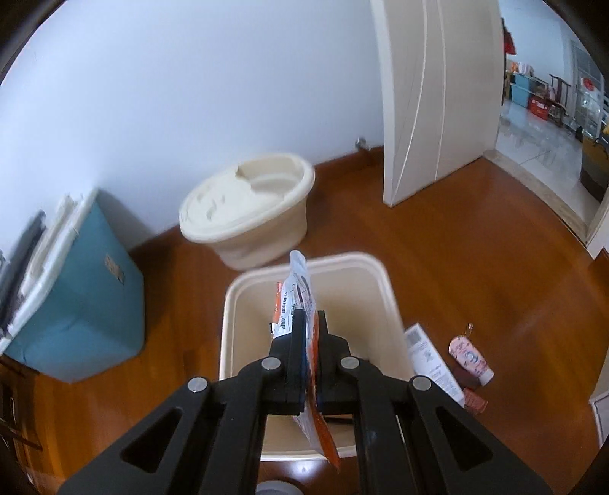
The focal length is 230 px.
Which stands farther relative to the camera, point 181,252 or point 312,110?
point 181,252

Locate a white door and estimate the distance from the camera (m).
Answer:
[434,95], 0.480 m

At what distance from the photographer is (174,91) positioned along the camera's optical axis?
0.438 meters

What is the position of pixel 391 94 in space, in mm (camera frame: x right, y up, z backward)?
(209, 396, -433)

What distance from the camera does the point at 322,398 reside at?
0.219 feet

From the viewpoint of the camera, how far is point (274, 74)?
1.702 feet

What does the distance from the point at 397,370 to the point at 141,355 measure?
2.147 feet

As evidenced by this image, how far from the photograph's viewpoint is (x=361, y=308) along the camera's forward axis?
34.0 centimetres

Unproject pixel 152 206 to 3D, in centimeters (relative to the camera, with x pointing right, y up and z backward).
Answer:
(-49.6, 17.3, -63.7)

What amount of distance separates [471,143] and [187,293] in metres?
1.222

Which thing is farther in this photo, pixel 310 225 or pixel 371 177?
pixel 371 177

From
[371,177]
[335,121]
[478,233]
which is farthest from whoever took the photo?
[371,177]

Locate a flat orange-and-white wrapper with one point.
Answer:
[297,289]

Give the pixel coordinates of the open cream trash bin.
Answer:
(385, 282)

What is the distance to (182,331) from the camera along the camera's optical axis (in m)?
0.545

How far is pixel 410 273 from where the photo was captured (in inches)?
21.43

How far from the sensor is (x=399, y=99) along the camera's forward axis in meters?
0.444

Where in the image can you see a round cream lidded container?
(247,206)

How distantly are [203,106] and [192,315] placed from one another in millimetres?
582

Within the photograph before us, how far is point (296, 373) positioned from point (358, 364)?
0.073 ft

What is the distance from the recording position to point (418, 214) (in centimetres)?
66.7

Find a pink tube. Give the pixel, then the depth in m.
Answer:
(472, 360), 0.370 m

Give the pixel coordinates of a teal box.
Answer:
(76, 289)
